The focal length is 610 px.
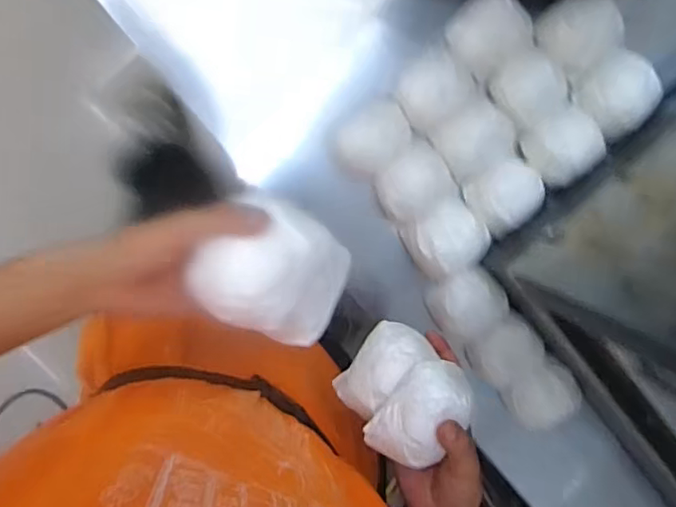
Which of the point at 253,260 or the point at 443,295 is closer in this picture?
the point at 253,260

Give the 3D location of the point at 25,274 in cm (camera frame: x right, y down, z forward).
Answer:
(-19.9, 1.3, 38.9)

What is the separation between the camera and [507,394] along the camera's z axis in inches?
29.01

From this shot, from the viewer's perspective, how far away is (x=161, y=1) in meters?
0.719

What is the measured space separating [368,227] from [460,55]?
0.967 feet

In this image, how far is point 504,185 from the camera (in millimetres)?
687

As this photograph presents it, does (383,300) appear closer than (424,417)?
No

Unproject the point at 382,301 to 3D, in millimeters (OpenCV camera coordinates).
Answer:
(66, 71, 896)

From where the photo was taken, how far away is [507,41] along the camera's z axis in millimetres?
663

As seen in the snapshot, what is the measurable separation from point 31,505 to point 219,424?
15.2cm

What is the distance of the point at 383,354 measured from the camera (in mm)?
505

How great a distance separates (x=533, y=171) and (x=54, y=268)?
51.3cm

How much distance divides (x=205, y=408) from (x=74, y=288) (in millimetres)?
117

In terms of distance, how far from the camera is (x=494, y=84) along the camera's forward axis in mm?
686

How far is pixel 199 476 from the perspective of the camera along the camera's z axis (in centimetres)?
33.5

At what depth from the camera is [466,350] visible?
73.5cm

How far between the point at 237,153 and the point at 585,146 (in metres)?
0.443

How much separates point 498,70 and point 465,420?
398 millimetres

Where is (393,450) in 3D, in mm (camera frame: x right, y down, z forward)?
(43, 154, 474)

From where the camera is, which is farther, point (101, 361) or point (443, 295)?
point (443, 295)

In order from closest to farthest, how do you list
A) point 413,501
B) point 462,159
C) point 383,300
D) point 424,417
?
point 424,417 → point 413,501 → point 462,159 → point 383,300

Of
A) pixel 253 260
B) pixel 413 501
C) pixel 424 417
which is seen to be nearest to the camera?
pixel 253 260

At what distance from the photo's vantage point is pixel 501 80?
67.9cm
